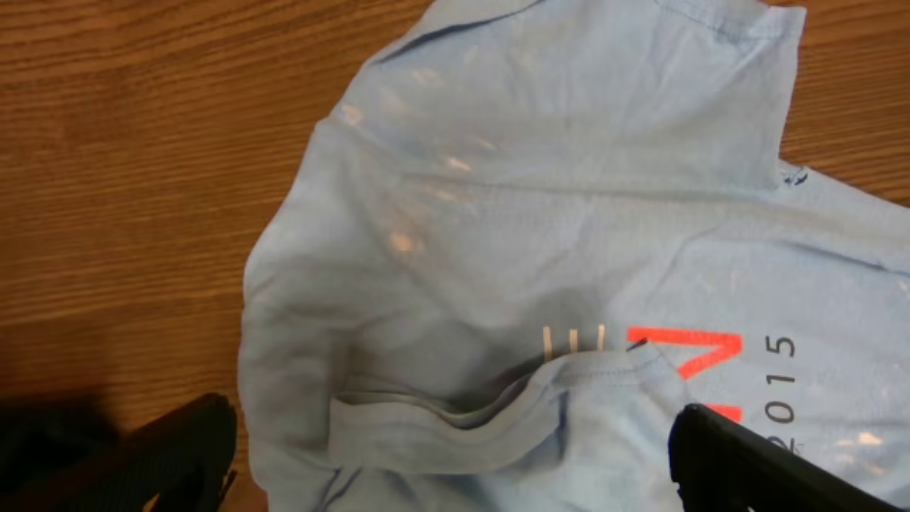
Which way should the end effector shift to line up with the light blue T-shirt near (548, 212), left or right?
Right.
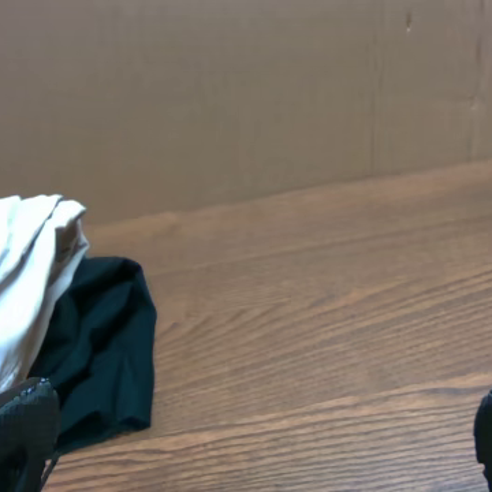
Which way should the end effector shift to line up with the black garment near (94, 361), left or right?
Left.
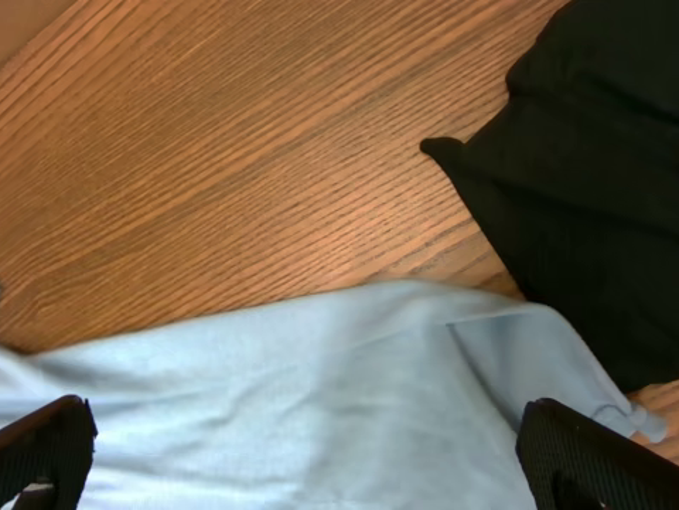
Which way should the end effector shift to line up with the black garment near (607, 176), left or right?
Right.
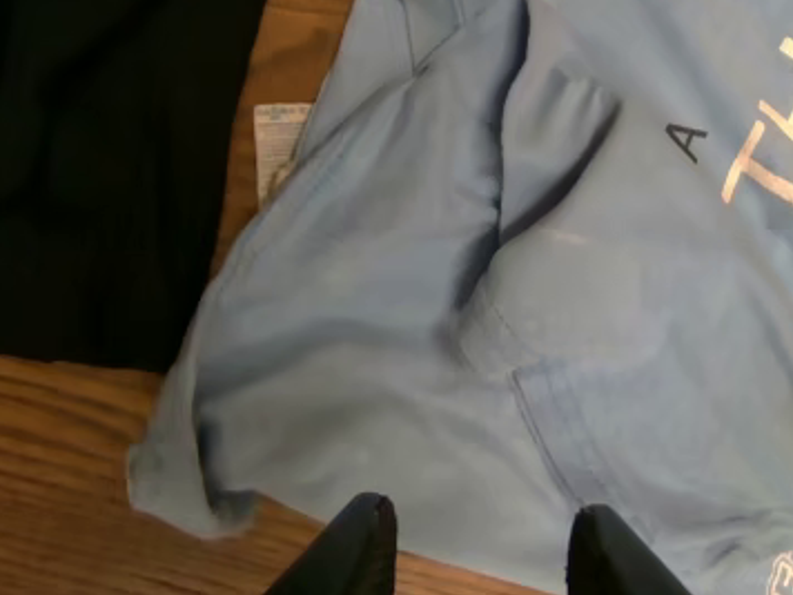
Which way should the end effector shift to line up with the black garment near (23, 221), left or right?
Left.
